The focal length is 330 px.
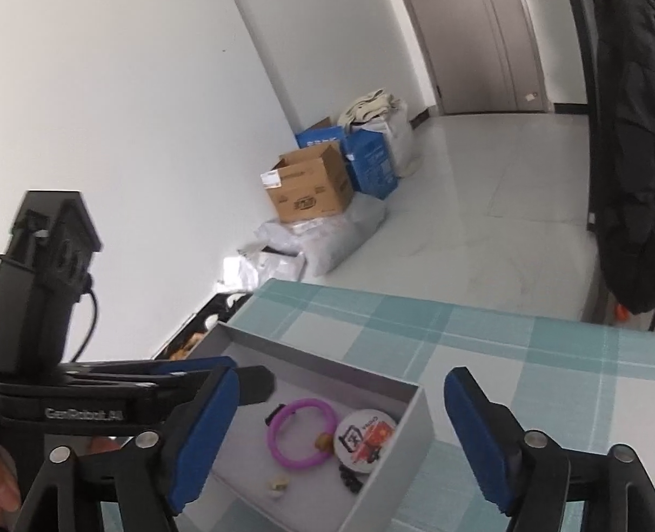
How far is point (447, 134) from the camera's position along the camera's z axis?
6.062ft

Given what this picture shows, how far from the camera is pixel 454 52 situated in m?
1.843

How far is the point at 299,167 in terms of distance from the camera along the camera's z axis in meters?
1.094

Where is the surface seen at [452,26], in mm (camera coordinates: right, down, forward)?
(813, -1645, 1713)

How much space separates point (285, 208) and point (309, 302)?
90.3 centimetres

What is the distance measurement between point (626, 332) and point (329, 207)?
1.035 meters

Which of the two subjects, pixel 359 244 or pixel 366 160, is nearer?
pixel 359 244

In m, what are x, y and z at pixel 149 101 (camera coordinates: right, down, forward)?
(-0.571, -0.531, 0.863)

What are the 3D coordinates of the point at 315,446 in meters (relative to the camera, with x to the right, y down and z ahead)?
(-0.009, 0.117, 0.195)

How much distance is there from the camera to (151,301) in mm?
976

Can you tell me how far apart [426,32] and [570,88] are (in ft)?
3.475

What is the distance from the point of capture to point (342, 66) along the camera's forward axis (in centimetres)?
151.4

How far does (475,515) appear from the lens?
0.132 metres

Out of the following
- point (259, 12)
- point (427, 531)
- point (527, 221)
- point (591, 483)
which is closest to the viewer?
point (591, 483)

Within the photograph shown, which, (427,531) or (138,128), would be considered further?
(138,128)

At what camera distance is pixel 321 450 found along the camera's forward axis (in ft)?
0.637

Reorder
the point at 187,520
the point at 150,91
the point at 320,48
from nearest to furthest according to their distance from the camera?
the point at 187,520, the point at 150,91, the point at 320,48

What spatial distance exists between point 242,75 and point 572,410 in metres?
1.330

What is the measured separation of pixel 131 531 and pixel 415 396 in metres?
0.137

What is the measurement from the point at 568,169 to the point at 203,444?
5.069 ft

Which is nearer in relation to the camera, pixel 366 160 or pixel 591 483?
pixel 591 483

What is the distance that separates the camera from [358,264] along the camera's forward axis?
1105 mm

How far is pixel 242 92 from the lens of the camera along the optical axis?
1107 mm
